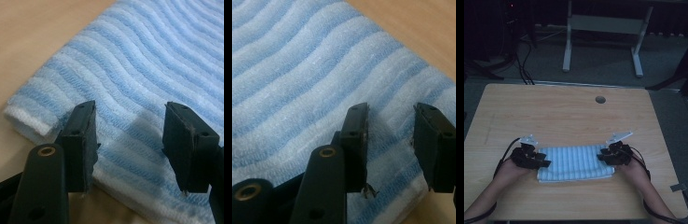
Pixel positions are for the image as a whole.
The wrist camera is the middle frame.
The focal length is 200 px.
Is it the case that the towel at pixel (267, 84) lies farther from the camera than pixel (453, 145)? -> yes
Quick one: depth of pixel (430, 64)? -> about 11.8 cm
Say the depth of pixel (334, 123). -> about 10.8 cm
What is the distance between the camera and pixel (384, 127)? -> about 9.8 cm
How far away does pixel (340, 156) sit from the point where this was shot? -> about 6.9 cm
